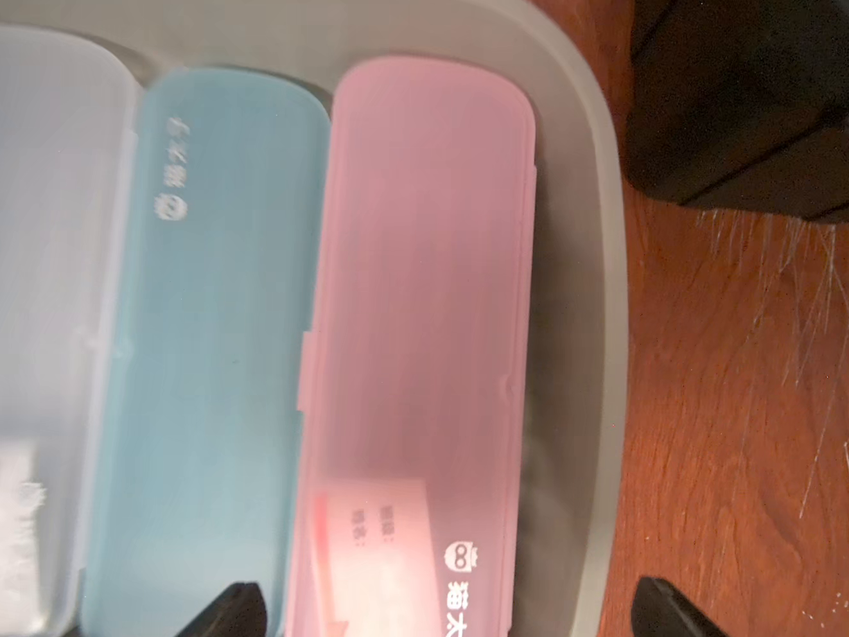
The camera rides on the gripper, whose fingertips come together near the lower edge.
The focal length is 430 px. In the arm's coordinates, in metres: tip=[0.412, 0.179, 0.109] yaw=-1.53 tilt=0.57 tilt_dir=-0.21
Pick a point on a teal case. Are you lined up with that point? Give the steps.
Teal case: at (209, 357)
Going straight down, the gripper lands at: (438, 544)
Offset right in the image: about -0.086 m
Offset up in the image: about 0.060 m
Image right, in the arm's axes = (cos(yaw), sin(yaw)) = (cos(-1.53), sin(-1.53)) = (0.041, -0.999)
Image up, in the arm's axes = (-sin(yaw), cos(yaw)) = (0.999, 0.041)
Move = offset right * image right + offset up * image up = -0.086 * (0.041, -0.999) + 0.060 * (0.999, 0.041) = (0.056, 0.088) m
Target = tip + move = (0.412, 0.179) + (0.056, 0.088) = (0.468, 0.267) m
Distance to move = sqrt(0.056^2 + 0.088^2) = 0.104 m
Lined up (within 0.02 m)? 0.104 >= 0.02, so no
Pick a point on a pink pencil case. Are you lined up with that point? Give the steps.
Pink pencil case: at (420, 318)
Going straight down, the gripper lands at: (438, 544)
Offset right in the image: about -0.007 m
Offset up in the image: about 0.071 m
Image right, in the arm's axes = (cos(yaw), sin(yaw)) = (cos(-1.53), sin(-1.53)) = (0.041, -0.999)
Image up, in the arm's axes = (-sin(yaw), cos(yaw)) = (0.999, 0.041)
Move = offset right * image right + offset up * image up = -0.007 * (0.041, -0.999) + 0.071 * (0.999, 0.041) = (0.071, 0.010) m
Target = tip + move = (0.412, 0.179) + (0.071, 0.010) = (0.483, 0.189) m
Distance to move = sqrt(0.071^2 + 0.010^2) = 0.072 m
Lined up (within 0.02 m)? 0.072 >= 0.02, so no
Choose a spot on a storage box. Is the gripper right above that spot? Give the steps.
Storage box: at (606, 357)
Going straight down, the gripper lands at: (438, 544)
Offset right in the image: about 0.050 m
Offset up in the image: about 0.058 m
Image right, in the arm's axes = (cos(yaw), sin(yaw)) = (cos(-1.53), sin(-1.53)) = (0.041, -0.999)
Image up, in the arm's axes = (-sin(yaw), cos(yaw)) = (0.999, 0.041)
Move = offset right * image right + offset up * image up = 0.050 * (0.041, -0.999) + 0.058 * (0.999, 0.041) = (0.060, -0.048) m
Target = tip + move = (0.412, 0.179) + (0.060, -0.048) = (0.472, 0.131) m
Distance to move = sqrt(0.060^2 + (-0.048)^2) = 0.077 m
Lined up (within 0.02 m)? 0.077 >= 0.02, so no
